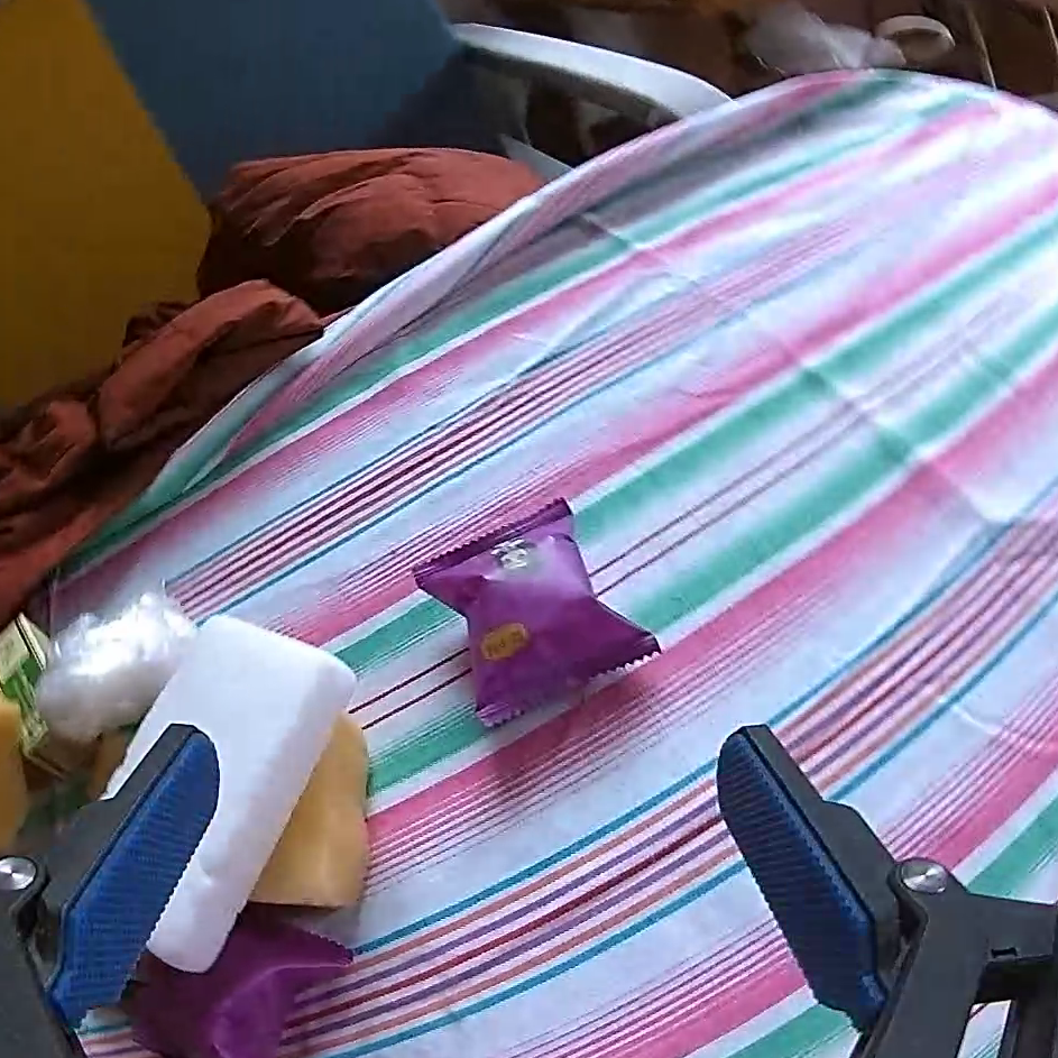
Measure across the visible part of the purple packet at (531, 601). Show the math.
Physical size ≈ 5.9 cm
Endpoints: (499, 531), (574, 693)
Size in pixels = √((574 − 499)² + (693 − 531)²) = 179 px
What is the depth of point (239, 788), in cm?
16.2
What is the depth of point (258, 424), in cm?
33.2
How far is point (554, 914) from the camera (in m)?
0.172
